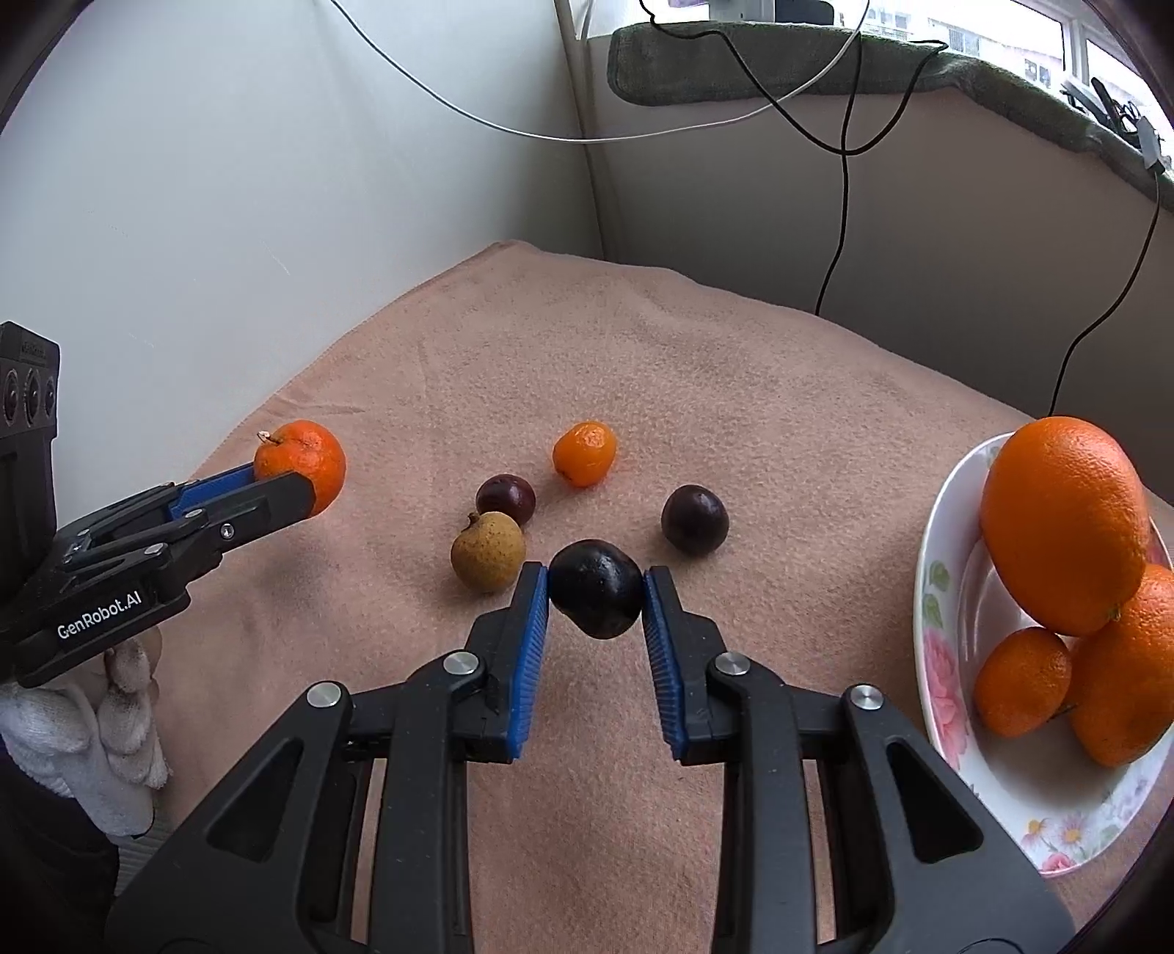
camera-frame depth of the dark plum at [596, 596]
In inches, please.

4

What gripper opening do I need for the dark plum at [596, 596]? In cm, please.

3

